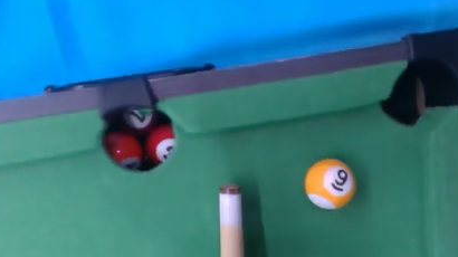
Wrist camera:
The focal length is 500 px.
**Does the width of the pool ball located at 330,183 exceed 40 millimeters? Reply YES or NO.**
NO

